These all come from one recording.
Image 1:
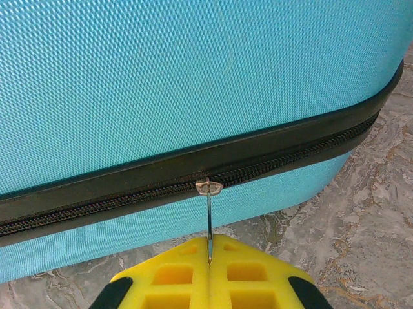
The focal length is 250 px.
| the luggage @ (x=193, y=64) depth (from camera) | 78 millimetres |
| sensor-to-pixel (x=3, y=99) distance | 71 millimetres |
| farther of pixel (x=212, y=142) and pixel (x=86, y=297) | pixel (x=86, y=297) |
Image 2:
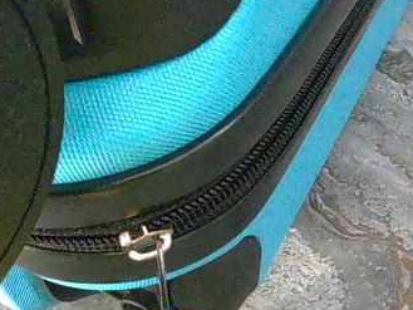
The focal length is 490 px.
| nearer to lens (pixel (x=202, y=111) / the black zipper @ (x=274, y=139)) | pixel (x=202, y=111) |
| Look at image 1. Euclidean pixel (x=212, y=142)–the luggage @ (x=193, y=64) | 36 millimetres |
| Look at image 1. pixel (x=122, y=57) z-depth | 71 millimetres |
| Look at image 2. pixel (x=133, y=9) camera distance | 78 millimetres |
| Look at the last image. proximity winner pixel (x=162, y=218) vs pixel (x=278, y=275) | pixel (x=162, y=218) |
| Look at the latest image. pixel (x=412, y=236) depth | 236 millimetres |
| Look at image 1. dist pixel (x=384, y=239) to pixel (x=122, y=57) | 211 millimetres |
